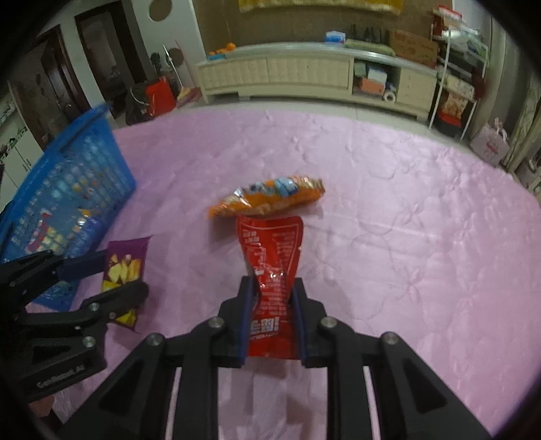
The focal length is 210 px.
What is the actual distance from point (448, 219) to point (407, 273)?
0.10 metres

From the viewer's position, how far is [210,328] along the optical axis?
2.79 inches

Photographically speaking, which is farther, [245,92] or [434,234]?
[245,92]

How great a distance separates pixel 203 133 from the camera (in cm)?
30.3

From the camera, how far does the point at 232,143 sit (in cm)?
27.1

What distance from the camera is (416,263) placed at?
149mm

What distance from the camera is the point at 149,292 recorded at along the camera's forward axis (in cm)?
16.5

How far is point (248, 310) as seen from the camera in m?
0.09

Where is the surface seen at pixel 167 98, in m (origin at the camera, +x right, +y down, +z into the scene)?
(-0.940, -1.193, 1.417)

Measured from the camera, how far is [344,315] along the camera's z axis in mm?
138

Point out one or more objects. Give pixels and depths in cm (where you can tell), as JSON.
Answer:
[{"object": "cloth", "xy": [267, 152], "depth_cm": 24.9}, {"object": "red snack pouch", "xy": [272, 257], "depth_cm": 11.8}, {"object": "white rack", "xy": [456, 78]}]

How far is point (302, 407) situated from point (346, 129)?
32.8 centimetres

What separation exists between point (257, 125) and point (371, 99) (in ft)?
4.10

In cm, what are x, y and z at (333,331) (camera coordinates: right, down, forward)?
(2.4, 3.9, 7.0)

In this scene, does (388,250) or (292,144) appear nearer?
(388,250)

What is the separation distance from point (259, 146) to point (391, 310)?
0.24 m

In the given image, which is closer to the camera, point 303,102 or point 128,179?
point 128,179

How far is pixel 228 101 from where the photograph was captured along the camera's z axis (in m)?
1.36
